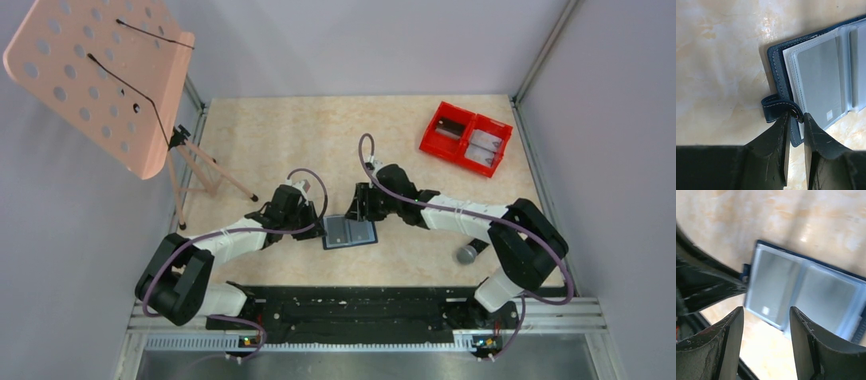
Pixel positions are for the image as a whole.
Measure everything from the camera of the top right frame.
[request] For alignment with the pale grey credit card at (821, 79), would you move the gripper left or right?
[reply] right
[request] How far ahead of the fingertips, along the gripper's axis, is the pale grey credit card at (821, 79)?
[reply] around 3.2 cm
